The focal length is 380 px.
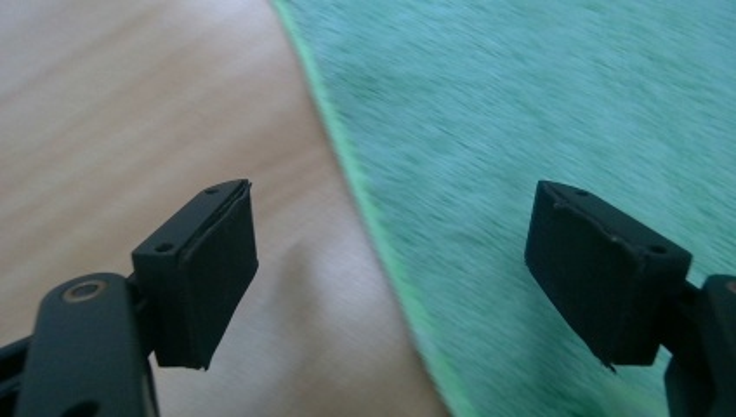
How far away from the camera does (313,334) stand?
11.1cm

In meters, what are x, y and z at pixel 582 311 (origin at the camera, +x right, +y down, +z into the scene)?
(0.045, 0.022, 0.078)

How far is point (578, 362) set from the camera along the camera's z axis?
0.10 metres

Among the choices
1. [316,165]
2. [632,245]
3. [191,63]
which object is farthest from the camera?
[191,63]

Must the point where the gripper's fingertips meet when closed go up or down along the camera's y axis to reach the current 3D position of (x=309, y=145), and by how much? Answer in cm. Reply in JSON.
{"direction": "up", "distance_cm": 2.9}

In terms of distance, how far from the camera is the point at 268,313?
0.377ft

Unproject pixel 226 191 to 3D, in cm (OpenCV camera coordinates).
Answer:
(-3.3, -0.4, 8.8)

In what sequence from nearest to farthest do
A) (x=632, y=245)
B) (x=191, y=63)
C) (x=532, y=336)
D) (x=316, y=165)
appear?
(x=632, y=245), (x=532, y=336), (x=316, y=165), (x=191, y=63)

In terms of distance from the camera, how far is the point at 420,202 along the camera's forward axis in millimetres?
123

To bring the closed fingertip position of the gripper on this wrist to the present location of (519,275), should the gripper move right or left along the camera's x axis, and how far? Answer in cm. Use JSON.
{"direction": "right", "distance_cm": 3.5}

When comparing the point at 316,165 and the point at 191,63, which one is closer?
the point at 316,165

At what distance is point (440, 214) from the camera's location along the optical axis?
0.12 m

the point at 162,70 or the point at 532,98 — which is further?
the point at 162,70

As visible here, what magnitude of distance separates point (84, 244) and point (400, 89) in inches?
4.90

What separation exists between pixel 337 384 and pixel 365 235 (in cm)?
4.5

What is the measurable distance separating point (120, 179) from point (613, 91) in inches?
7.10

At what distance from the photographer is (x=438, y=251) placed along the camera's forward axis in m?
0.12

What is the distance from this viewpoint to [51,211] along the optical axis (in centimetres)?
13.5

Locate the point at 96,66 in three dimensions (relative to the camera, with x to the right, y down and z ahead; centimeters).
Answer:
(-11.5, -6.0, 15.9)

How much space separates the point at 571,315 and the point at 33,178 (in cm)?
18.4

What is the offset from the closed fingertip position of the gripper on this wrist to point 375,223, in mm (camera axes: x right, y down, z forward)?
(-8, -2, 9)

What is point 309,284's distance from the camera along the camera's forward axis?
0.383ft

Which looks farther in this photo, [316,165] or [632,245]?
[316,165]

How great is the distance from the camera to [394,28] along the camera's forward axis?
15.1cm

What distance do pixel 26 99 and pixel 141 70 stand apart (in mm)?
49

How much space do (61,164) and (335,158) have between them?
0.349ft

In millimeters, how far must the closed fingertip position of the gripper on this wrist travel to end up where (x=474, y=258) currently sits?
24
